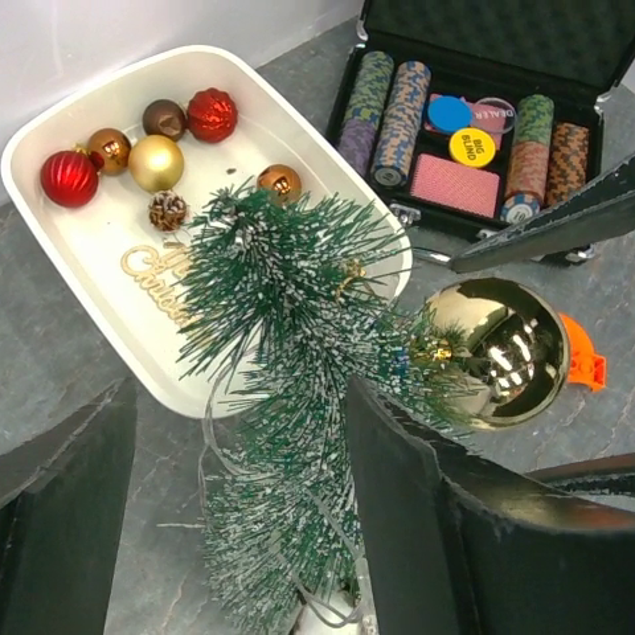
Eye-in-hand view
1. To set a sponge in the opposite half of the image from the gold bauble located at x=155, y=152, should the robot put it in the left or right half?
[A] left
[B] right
B
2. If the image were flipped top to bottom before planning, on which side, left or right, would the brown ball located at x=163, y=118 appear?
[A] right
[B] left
B
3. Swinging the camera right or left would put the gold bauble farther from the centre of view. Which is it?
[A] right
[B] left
A
